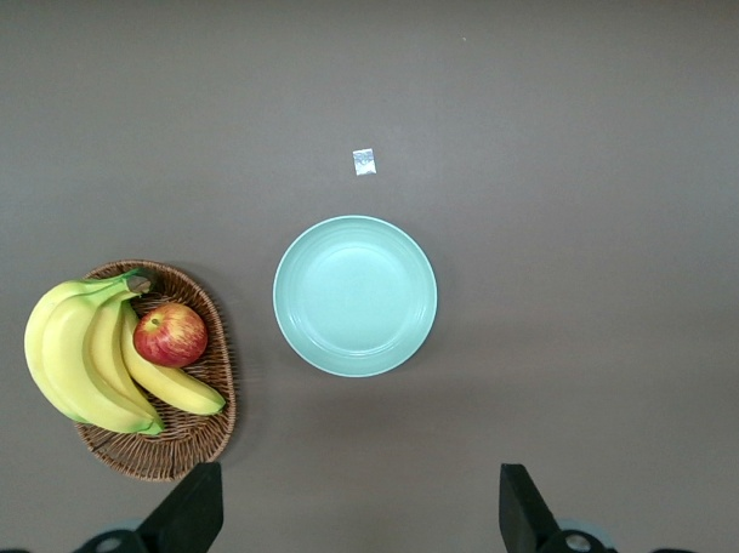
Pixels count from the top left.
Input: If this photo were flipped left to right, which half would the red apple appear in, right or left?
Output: Right
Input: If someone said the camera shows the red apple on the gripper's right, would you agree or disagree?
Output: Disagree
